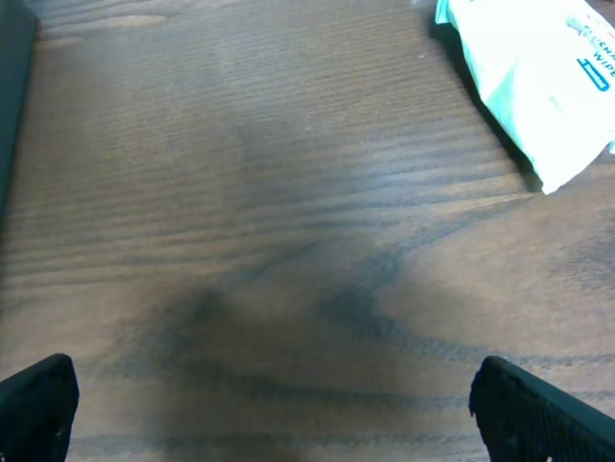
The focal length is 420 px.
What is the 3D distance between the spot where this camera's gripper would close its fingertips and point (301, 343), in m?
0.09

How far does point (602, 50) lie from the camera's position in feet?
0.63

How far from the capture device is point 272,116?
0.23 m

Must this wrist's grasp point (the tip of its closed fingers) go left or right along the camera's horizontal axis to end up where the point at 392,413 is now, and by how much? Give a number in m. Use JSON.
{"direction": "right", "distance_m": 0.043}

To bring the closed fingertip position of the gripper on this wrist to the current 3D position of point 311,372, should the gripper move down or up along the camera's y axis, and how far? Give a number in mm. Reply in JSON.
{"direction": "down", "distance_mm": 26}

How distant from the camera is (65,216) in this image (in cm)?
21.6

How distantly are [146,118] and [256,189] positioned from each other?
0.09 m

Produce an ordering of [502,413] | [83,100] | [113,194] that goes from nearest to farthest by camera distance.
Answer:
1. [502,413]
2. [113,194]
3. [83,100]

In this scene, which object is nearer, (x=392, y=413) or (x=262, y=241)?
(x=392, y=413)

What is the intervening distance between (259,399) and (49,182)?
169mm

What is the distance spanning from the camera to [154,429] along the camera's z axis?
173 mm

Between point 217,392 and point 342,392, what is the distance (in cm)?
5.4

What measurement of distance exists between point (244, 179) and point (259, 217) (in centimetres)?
2.4

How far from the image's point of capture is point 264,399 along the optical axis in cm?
17.5

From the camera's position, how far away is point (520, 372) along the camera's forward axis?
85 millimetres

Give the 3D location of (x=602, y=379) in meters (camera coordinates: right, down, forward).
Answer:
(0.114, 0.057, 0.170)

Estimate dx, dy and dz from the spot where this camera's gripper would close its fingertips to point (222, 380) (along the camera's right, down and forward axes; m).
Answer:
(-0.028, 0.031, 0.084)

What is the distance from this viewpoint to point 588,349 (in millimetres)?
175

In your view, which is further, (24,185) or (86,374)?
(24,185)

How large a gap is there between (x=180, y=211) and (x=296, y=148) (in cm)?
7.0

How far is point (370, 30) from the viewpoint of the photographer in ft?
0.82

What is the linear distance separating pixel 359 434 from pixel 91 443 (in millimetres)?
115

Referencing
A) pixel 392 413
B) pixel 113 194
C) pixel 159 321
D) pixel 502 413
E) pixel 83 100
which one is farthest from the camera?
pixel 83 100

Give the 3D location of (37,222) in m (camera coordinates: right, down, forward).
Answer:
(-0.149, -0.005, 0.216)

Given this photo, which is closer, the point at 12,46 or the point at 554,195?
the point at 554,195

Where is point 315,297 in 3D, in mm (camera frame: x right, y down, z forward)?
(3, 30, 190)

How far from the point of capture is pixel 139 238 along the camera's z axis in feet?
0.68
